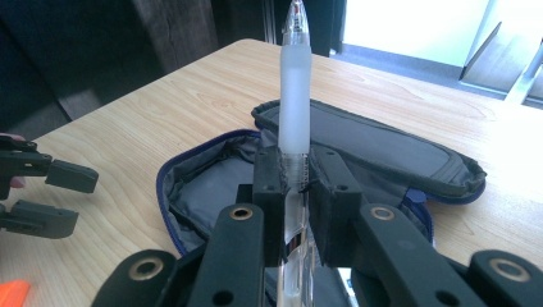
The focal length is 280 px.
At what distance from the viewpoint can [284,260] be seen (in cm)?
8.4

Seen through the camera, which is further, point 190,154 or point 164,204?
point 190,154

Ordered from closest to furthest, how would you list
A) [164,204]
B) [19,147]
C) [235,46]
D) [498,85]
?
[164,204], [19,147], [235,46], [498,85]

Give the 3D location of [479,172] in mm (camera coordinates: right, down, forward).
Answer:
(176, 15, 232)

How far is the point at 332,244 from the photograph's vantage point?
7.7 cm

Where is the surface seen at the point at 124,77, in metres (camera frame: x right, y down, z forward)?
(-0.580, -0.307, 1.102)

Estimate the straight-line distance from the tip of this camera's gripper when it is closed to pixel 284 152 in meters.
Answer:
0.017

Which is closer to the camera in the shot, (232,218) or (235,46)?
(232,218)

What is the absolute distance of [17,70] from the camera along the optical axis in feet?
2.849

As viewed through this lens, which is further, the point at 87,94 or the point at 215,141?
the point at 87,94

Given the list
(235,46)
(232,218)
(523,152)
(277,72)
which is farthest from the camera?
(235,46)

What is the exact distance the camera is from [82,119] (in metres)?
0.403

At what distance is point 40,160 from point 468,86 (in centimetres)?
177.5

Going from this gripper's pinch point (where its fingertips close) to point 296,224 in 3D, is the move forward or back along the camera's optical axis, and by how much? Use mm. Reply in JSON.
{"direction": "back", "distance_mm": 23}

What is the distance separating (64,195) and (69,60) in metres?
0.889

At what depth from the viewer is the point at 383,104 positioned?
14.14 inches

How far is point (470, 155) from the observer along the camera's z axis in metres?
0.278

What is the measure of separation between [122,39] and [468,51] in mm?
1695

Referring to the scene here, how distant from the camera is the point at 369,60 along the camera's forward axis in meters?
1.828

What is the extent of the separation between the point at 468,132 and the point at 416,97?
82 millimetres

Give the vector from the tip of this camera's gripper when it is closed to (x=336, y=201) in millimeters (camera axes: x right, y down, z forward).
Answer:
(8, 4, -40)

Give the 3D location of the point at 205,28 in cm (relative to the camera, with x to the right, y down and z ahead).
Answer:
(-30.1, -58.3, 128.5)

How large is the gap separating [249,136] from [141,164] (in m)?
0.130

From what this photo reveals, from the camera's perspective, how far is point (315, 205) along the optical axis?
0.279 feet

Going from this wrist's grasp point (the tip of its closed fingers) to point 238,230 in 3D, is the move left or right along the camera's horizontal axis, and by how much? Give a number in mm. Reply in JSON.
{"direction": "left", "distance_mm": 16}

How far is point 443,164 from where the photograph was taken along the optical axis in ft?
0.748

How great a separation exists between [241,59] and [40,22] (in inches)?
31.03
